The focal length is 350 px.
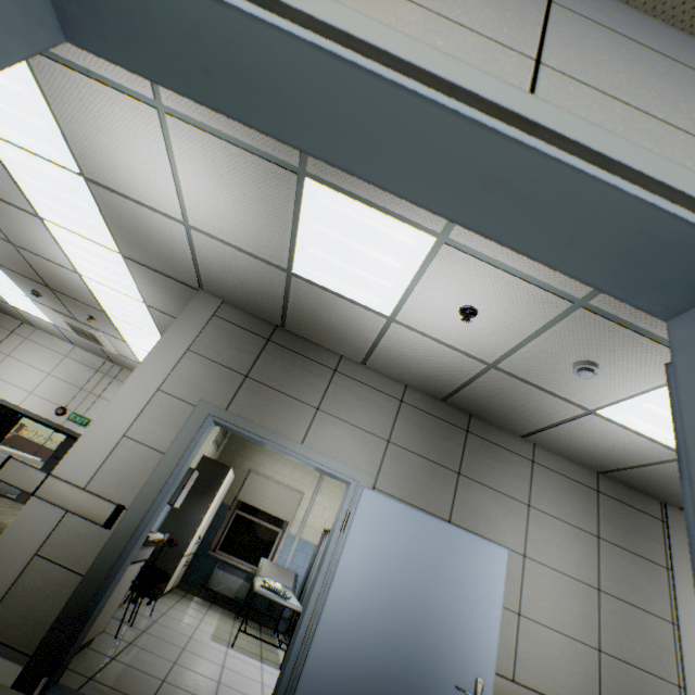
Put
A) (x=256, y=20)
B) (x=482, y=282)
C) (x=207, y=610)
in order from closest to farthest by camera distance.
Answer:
(x=256, y=20), (x=482, y=282), (x=207, y=610)

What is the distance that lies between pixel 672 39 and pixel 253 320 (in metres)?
3.58

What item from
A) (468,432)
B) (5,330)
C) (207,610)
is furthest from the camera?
(5,330)

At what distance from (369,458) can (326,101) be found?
10.7ft

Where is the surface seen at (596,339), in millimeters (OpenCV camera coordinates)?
(1768, -58, 2465)

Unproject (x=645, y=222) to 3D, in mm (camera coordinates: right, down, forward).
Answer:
(545, -229, 635)

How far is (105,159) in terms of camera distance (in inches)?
110

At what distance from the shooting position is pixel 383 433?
366 cm

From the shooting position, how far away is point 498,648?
301 centimetres

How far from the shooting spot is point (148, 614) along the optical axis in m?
4.60

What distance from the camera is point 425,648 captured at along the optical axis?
2742 mm

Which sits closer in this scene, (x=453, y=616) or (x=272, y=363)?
(x=453, y=616)

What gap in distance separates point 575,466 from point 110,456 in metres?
4.80

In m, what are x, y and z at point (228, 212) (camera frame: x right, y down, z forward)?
(-0.95, -1.08, 2.77)

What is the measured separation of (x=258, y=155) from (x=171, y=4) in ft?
5.84

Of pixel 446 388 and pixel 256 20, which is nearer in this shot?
pixel 256 20

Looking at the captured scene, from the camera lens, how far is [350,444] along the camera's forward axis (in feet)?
11.6

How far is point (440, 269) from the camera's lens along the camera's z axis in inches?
97.3

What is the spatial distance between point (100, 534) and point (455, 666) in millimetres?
2976

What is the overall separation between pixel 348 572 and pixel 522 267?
2.74 m

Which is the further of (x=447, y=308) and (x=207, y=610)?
(x=207, y=610)

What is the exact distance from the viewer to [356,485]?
333 centimetres

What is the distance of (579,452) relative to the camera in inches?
149
